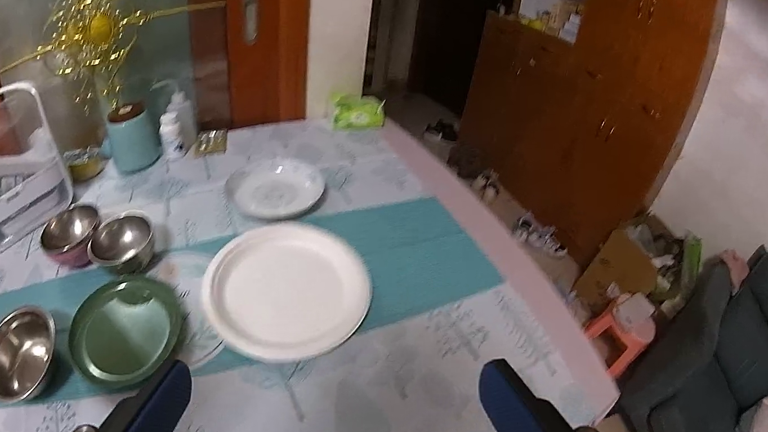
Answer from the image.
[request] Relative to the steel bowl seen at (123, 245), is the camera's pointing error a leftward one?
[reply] no
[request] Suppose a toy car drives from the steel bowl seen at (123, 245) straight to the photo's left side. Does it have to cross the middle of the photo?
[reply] no
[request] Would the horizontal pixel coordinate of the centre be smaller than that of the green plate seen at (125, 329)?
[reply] no
